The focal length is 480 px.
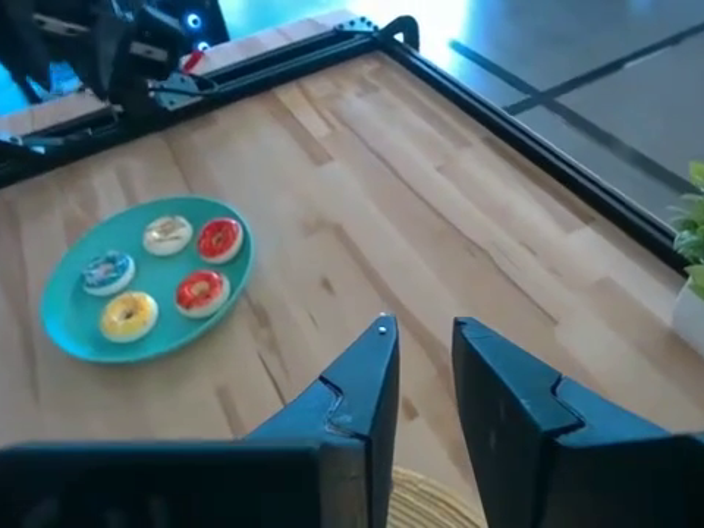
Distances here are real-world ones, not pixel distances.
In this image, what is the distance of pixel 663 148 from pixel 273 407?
2111mm

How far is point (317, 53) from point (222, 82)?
0.149 m

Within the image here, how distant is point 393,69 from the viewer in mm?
706

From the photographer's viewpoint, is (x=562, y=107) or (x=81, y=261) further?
(x=562, y=107)

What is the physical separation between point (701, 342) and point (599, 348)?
3.02 inches

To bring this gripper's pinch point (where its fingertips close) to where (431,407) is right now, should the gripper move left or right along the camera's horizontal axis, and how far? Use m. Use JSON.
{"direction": "right", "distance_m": 0.045}

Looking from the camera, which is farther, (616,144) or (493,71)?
(493,71)

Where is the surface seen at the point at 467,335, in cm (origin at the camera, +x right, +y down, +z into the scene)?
(2.4, 1.4, 9.6)

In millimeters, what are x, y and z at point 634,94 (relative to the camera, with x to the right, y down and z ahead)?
(1331, -799, 2140)

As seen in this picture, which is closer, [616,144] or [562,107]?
[616,144]

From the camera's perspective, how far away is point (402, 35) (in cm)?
74.1

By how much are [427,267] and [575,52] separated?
8.260 feet

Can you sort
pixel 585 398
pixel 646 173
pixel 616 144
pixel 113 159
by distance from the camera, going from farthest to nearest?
pixel 616 144, pixel 646 173, pixel 113 159, pixel 585 398

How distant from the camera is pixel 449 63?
2472 millimetres

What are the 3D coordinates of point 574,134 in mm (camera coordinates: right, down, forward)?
(968, -565, 2003)

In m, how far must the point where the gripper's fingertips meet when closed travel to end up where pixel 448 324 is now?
0.319

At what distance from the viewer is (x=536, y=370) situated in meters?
0.077

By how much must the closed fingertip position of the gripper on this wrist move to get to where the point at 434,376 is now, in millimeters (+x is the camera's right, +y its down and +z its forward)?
(50, 74, 281)

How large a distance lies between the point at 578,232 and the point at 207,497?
0.497 m

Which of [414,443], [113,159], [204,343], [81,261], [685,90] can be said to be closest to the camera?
[414,443]

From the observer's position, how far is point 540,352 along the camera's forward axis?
0.389m

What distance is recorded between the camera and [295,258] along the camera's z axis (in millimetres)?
491

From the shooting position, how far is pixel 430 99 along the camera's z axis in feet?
2.123

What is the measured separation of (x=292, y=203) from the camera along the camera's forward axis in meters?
0.544

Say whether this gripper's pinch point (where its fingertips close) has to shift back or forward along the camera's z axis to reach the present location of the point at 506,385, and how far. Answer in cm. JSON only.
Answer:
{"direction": "back", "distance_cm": 3.5}

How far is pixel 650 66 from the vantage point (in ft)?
7.453

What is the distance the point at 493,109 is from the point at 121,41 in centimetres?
41.3
